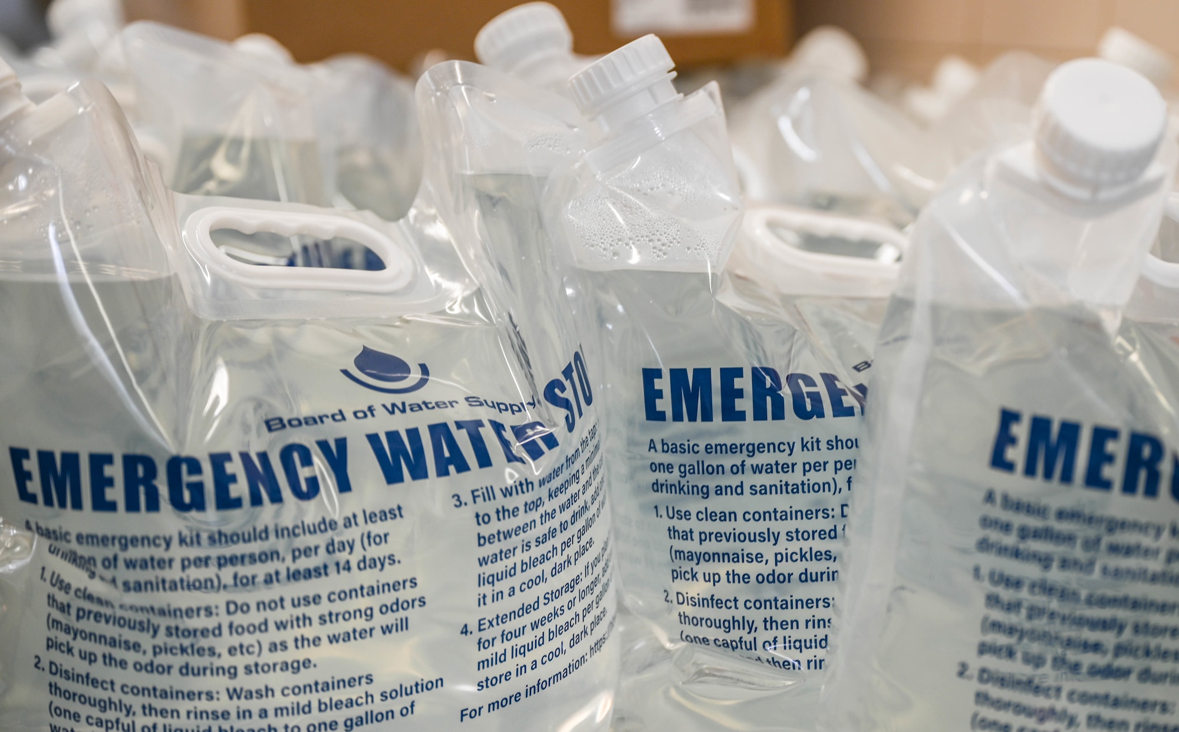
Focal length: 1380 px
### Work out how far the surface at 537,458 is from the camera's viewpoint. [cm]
54.9 cm.

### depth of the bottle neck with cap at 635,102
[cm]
56.7 cm.

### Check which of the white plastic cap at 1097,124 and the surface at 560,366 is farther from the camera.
The surface at 560,366.

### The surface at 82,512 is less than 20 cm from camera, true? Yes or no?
No.

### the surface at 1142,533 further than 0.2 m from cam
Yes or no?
Yes.

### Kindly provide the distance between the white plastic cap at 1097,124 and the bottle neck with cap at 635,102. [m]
0.184 m.

